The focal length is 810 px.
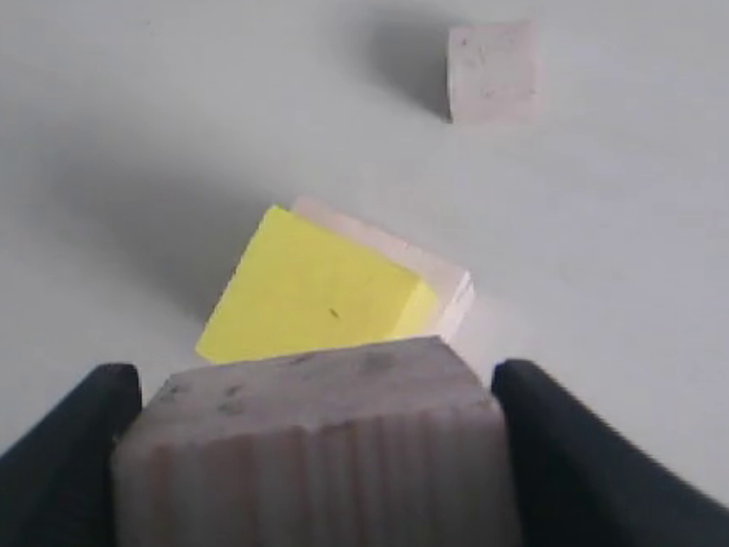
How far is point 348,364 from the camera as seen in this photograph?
125 mm

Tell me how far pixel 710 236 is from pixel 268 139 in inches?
8.92

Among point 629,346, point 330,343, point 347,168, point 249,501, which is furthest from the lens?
point 347,168

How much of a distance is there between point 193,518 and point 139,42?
1.379ft

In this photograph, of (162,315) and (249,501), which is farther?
(162,315)

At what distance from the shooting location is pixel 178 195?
0.447 metres

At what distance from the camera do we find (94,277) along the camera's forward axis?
17.68 inches

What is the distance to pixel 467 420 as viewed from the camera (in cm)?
10.1

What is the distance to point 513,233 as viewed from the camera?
41.2 cm

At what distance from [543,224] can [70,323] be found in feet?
0.853

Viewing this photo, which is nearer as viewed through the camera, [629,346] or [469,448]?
[469,448]

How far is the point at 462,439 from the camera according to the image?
10.1 cm

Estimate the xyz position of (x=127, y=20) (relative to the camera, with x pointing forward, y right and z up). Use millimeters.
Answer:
(472, -143, 152)

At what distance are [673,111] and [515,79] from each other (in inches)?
3.34

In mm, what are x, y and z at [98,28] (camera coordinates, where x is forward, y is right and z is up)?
(475, -162, 149)

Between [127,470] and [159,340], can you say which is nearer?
[127,470]

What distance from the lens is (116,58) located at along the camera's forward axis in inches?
18.48

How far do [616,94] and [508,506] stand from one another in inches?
13.82

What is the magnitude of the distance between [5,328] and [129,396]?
38.0cm

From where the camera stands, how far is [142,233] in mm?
448

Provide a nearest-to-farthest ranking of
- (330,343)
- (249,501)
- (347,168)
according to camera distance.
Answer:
(249,501), (330,343), (347,168)

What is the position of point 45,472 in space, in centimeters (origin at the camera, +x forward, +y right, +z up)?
(8.7, -3.4, -2.1)

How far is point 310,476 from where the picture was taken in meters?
0.100
